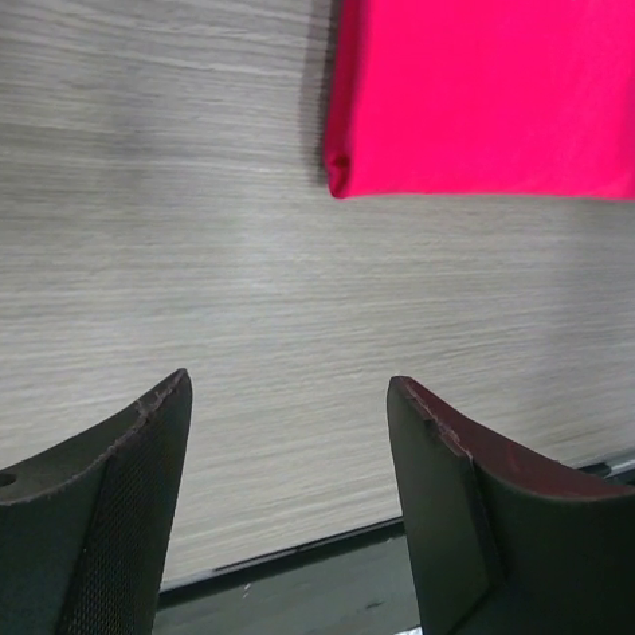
which way to nudge the arm for the red cloth located at (537, 91), left or right
(A) right
(B) left
-> A
How far ahead of the fingertips is the red cloth located at (537, 91), measured along the gripper's pointing direction?
(A) 152 millimetres
(B) 41 millimetres
(C) 79 millimetres
-> A
